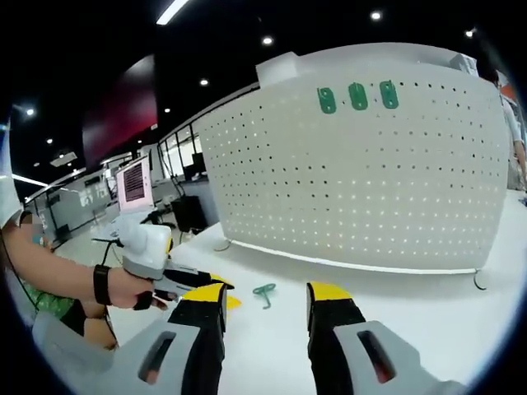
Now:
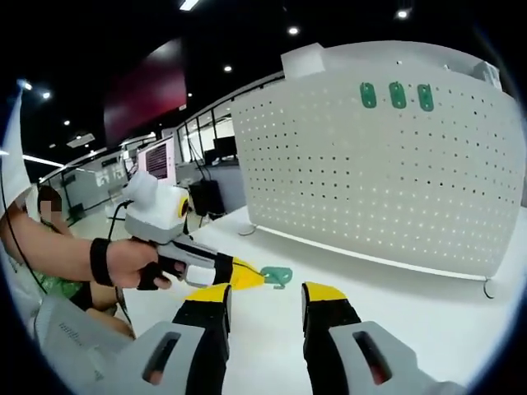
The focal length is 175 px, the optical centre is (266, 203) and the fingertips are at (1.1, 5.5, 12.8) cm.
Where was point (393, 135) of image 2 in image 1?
[356, 138]
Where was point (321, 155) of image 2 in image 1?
[291, 166]
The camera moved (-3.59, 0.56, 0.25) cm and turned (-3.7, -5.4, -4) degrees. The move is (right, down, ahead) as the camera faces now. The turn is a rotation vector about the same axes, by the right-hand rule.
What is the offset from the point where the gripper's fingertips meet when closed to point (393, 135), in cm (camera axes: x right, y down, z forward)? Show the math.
Same point in image 1: (356, 138)
Lens distortion: too large to triangulate
Depth by eye ≈ 20.7 cm
Right of the camera ≈ 20.2 cm
Down from the camera ≈ -10.9 cm
Offset = (right, down, depth) - fingertips = (20.2, -10.9, 20.7) - (1.1, 5.5, 12.8) = (19.1, -16.4, 7.9) cm
Between the fingers? no
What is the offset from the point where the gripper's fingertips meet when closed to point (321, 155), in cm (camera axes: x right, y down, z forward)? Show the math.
Same point in image 1: (291, 166)
Lens distortion: too large to triangulate
Depth by eye ≈ 31.1 cm
Right of the camera ≈ 10.5 cm
Down from the camera ≈ -9.1 cm
Offset = (right, down, depth) - fingertips = (10.5, -9.1, 31.1) - (1.1, 5.5, 12.8) = (9.4, -14.6, 18.3) cm
Between the fingers? no
